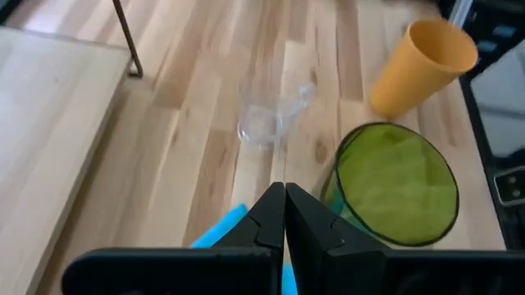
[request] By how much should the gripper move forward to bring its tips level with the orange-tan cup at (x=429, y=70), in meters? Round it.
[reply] The axial distance from the jaws to the orange-tan cup at (x=429, y=70) is 0.22 meters.
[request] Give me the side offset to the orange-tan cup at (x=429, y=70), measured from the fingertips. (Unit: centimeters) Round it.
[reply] To line the gripper up with the orange-tan cup at (x=429, y=70), it needs to move 18 centimeters to the right.
